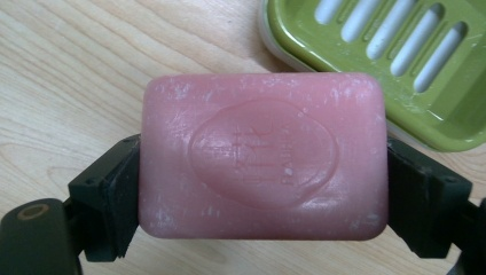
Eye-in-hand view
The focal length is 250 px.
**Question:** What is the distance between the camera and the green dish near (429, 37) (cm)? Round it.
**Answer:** 14 centimeters

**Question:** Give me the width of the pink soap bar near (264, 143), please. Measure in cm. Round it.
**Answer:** 5 centimeters

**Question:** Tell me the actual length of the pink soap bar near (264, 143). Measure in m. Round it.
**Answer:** 0.07 meters

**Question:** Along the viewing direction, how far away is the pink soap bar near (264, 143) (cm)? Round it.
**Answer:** 7 centimeters

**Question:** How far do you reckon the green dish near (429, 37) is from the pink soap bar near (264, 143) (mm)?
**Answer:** 131 millimeters

